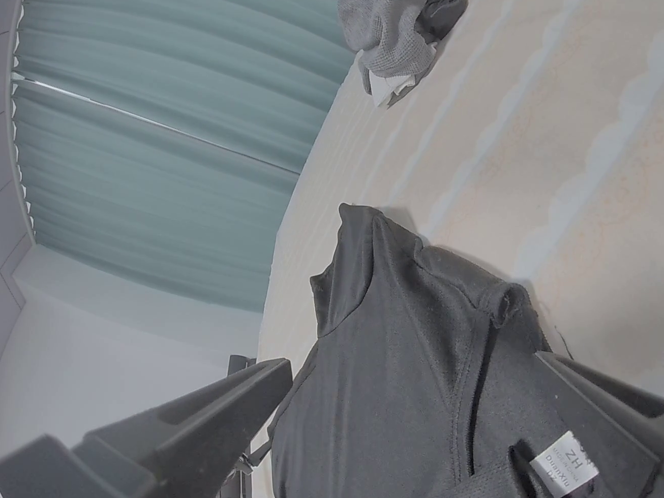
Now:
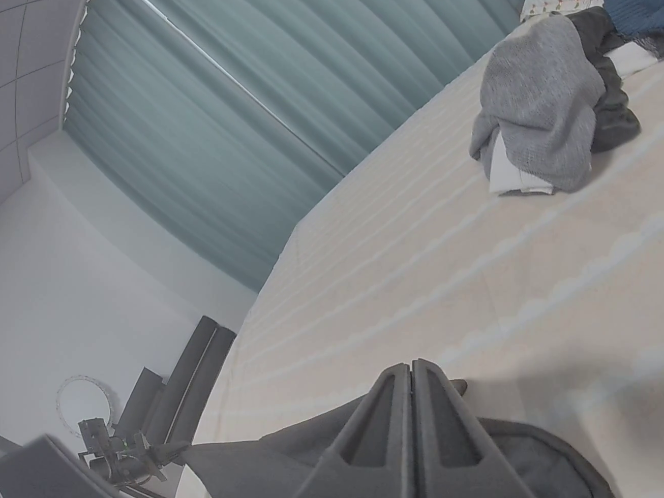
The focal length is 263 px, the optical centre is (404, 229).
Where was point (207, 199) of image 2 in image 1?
[189, 247]
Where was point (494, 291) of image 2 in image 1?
[389, 170]
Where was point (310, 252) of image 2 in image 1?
[289, 243]
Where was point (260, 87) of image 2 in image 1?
[195, 123]
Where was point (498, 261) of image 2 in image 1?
[390, 150]
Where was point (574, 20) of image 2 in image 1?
out of view
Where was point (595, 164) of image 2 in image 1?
[439, 45]
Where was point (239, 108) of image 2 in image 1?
[184, 151]
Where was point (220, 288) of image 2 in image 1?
[235, 324]
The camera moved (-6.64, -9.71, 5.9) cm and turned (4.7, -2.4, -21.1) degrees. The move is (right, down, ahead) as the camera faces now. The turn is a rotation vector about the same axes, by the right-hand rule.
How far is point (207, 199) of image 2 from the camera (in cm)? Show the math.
Match in image 1: (189, 247)
Lens distortion: too large to triangulate
Depth by eye ≈ 177.3 cm
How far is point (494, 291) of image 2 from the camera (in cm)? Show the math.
Match in image 1: (389, 170)
Lens distortion: small
Corrected for the turn = (389, 170) rotated by (-4.7, 2.4, 21.1) degrees = (418, 192)
Disparity in y = 192 - 291 = -99 px
Pixels from centre = 192 - 229 = -37 px
Depth = (focal length * move down - pixels from centre * move ahead) / disparity = (263 * (-9.71) - (-37) * 5.9) / (-99) = (-2553.73 - (-218.3)) / (-99) = -2335.43 / (-99) = 23.6 cm
